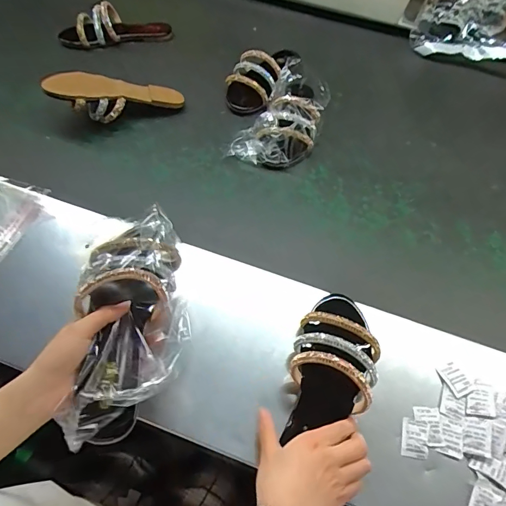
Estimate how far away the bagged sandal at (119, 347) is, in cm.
40.5
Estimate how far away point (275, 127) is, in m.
0.68
